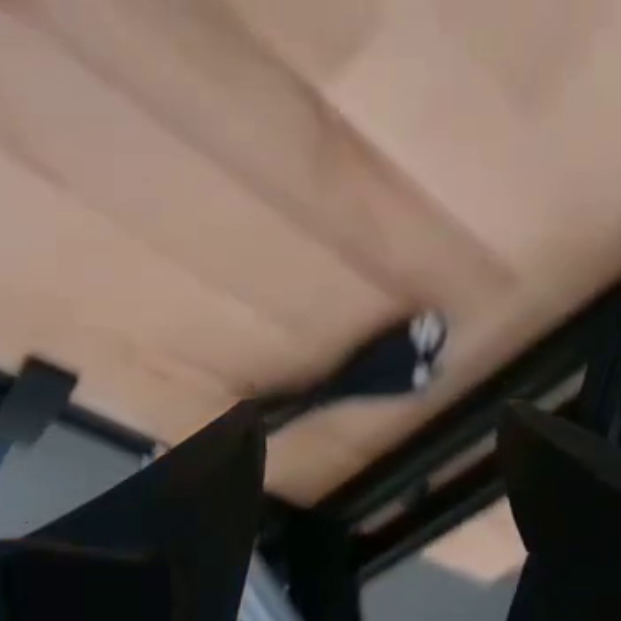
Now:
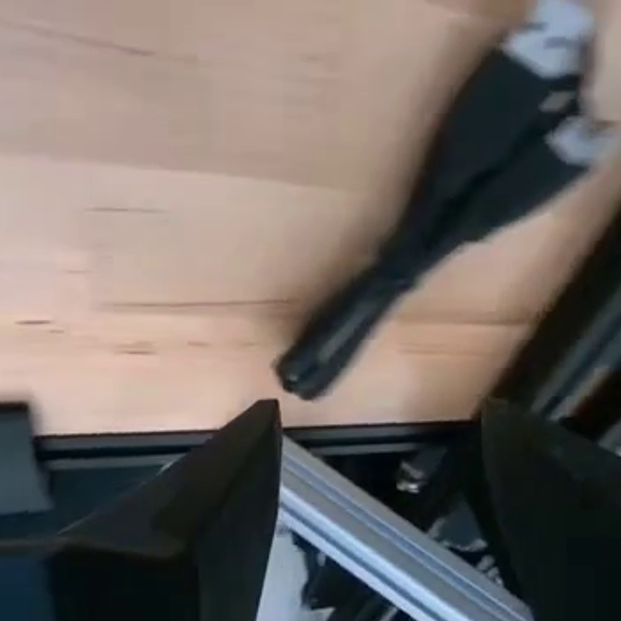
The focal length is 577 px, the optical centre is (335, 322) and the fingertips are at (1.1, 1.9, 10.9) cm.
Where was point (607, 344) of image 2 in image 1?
[406, 487]
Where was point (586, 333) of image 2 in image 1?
[397, 473]
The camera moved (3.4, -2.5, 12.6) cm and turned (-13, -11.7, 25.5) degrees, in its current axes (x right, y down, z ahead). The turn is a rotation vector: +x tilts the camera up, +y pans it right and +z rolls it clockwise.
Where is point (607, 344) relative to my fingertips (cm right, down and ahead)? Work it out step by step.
Match in image 1: (406, 487)
Lens distortion: small
Without the rotation = (406, 487) rotated by (13, 11.7, -25.5) degrees = (561, 287)
Disparity in y = 287 - 344 = -57 px
Pixels from centre = 287 - 322 = -35 px
Depth = (focal length · move down - pixels from centre · move ahead) / disparity = (577 · (-2.5) - (-35) · 12.6) / (-57) = (-1442.5 - (-441)) / (-57) = -1001.5 / (-57) = 17.6 cm
Right of the camera = (x - centre x) · depth / focal length = (607 - 335) · 17.6 / 577 = 8.3 cm
Down from the camera = (y - centre y) · depth / focal length = (344 - 322) · 17.6 / 577 = 0.7 cm
Offset = (right, down, depth) - fingertips = (8.3, 0.7, 17.6) - (1.1, 1.9, 10.9) = (7.2, -1.2, 6.7) cm
Between the fingers? no
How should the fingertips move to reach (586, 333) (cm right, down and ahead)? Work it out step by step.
Match in image 1: (397, 473)
Lens distortion: small
Without the rotation = (397, 473) rotated by (13, 11.7, -25.5) degrees = (547, 278)
Disparity in y = 278 - 333 = -55 px
Pixels from centre = 278 - 322 = -44 px
Depth = (focal length · move down - pixels from centre · move ahead) / disparity = (577 · (-2.5) - (-44) · 12.6) / (-55) = (-1442.5 - (-554.4)) / (-55) = -888.1 / (-55) = 16.1 cm
Right of the camera = (x - centre x) · depth / focal length = (586 - 335) · 16.1 / 577 = 7.0 cm
Down from the camera = (y - centre y) · depth / focal length = (333 - 322) · 16.1 / 577 = 0.3 cm
Offset = (right, down, depth) - fingertips = (7.0, 0.3, 16.1) - (1.1, 1.9, 10.9) = (5.9, -1.6, 5.2) cm
Between the fingers? no
